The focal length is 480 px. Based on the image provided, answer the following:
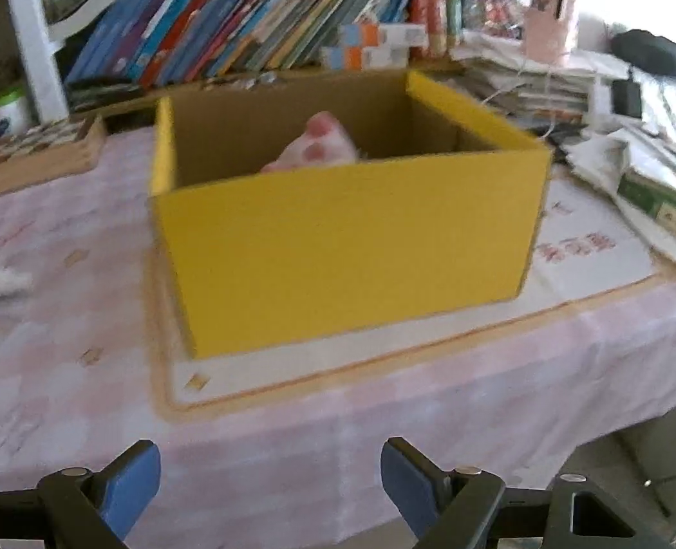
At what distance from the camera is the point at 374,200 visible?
0.851ft

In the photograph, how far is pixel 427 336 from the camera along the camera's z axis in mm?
312

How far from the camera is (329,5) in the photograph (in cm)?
74.8

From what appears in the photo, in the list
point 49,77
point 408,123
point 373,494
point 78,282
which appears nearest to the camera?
point 373,494

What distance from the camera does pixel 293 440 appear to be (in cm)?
26.1

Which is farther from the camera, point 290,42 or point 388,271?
point 290,42

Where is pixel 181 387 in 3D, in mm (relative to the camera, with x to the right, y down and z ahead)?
(-94, 67, 274)

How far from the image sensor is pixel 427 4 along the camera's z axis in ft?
2.588

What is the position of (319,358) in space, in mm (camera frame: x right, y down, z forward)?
(-11, 52, 295)

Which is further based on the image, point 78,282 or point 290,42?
point 290,42

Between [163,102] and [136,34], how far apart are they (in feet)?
1.442

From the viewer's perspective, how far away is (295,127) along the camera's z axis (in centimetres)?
43.4

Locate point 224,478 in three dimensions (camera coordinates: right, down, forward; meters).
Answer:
(-0.066, 0.121, 0.262)

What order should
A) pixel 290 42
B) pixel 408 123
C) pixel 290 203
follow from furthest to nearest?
pixel 290 42
pixel 408 123
pixel 290 203

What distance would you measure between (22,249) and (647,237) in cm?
63.5

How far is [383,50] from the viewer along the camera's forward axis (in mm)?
775

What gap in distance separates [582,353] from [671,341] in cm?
13.2

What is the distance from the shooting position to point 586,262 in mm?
389

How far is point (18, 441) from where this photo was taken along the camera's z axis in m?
0.232

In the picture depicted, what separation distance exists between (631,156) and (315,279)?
44.2 cm

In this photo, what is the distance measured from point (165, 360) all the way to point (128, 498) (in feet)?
0.689

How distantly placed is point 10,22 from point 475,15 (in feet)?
2.946

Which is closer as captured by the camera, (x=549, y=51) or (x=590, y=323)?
(x=590, y=323)
